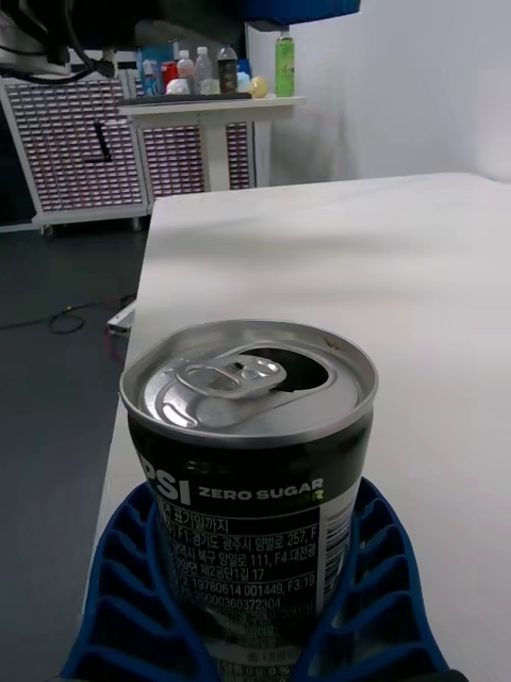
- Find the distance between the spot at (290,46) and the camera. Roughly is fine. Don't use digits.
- one hundred thirty-six centimetres
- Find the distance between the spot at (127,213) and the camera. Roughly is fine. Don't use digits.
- three hundred eleven centimetres
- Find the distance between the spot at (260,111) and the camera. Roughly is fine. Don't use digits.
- one hundred forty-one centimetres
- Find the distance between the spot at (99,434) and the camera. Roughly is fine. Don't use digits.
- one hundred forty-one centimetres
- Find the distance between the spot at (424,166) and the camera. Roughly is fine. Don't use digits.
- ninety-eight centimetres
